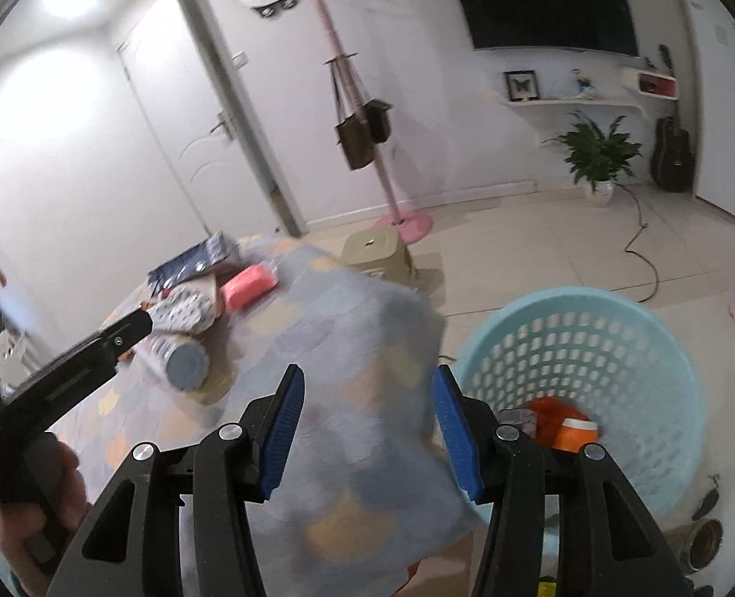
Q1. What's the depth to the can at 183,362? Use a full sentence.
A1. The can at 183,362 has a depth from the camera of 22.7 cm.

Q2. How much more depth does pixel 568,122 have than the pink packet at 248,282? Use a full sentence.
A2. The range offset of pixel 568,122 beyond the pink packet at 248,282 is 91.5 cm.

